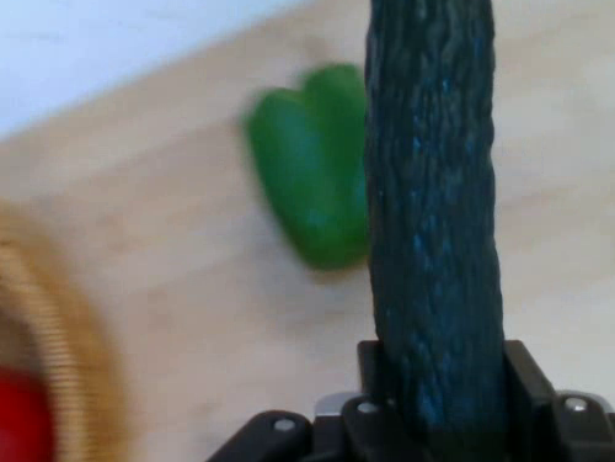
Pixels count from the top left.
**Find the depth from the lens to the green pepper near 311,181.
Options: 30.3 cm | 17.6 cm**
30.3 cm

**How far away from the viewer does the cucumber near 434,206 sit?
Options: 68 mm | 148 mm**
148 mm

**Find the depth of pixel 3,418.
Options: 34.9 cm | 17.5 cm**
34.9 cm

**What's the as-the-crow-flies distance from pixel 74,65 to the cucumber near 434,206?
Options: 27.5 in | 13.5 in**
13.5 in

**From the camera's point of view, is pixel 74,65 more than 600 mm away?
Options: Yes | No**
No

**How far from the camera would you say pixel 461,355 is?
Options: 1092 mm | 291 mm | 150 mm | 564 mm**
150 mm

